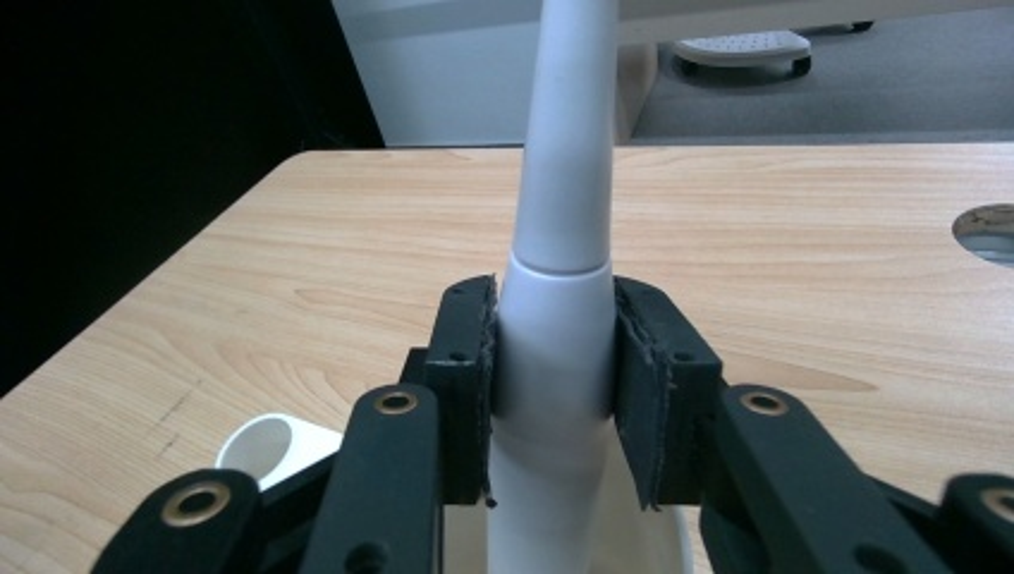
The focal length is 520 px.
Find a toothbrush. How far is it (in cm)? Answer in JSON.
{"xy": [558, 307], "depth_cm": 8.5}
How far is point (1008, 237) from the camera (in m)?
0.25
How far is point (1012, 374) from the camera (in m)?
0.20
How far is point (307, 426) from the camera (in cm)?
25.9
